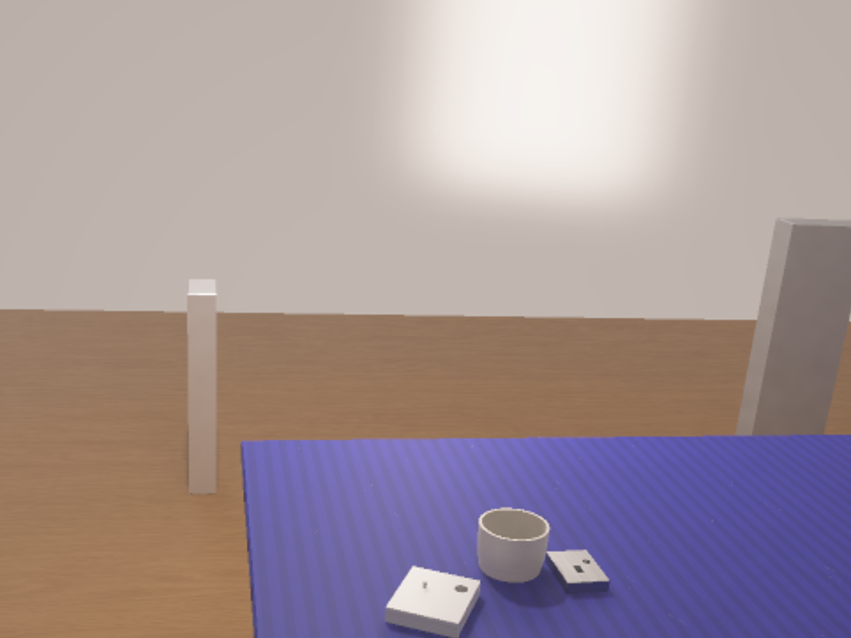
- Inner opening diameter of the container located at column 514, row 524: 0.070 metres
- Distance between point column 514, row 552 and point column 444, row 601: 0.105 metres
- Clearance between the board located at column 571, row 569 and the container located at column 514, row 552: 0.007 metres
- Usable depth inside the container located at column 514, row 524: 0.044 metres
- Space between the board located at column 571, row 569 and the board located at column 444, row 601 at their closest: 0.093 metres
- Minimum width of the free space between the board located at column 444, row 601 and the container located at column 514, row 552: 0.036 metres
